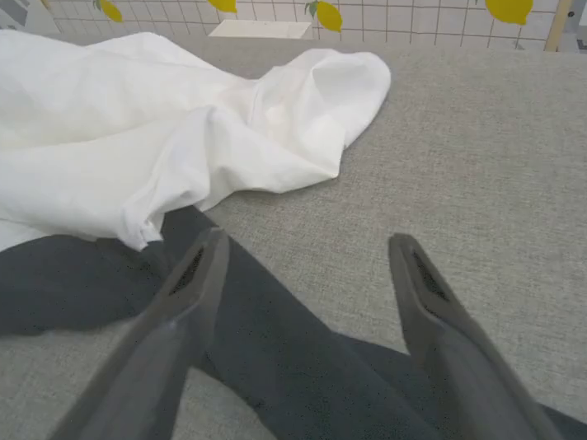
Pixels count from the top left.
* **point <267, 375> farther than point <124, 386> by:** 90 mm
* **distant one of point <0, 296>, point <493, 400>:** point <0, 296>
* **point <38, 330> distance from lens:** 189 mm
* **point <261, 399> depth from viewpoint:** 155 mm
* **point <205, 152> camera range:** 203 mm
